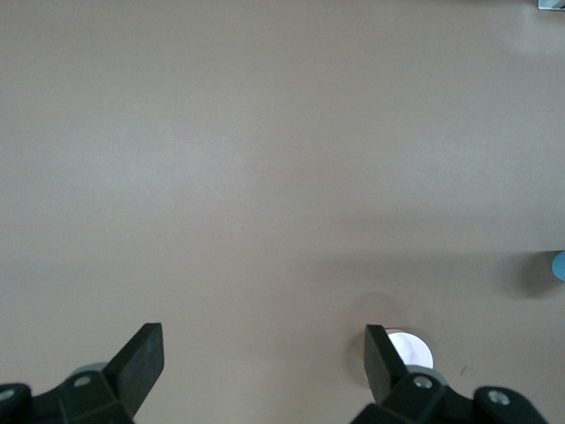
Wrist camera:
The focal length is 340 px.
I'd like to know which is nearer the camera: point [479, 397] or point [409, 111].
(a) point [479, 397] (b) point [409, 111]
(a)
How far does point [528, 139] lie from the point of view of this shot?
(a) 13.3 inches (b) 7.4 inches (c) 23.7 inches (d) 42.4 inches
(c)
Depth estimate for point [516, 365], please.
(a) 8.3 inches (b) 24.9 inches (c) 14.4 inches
(b)
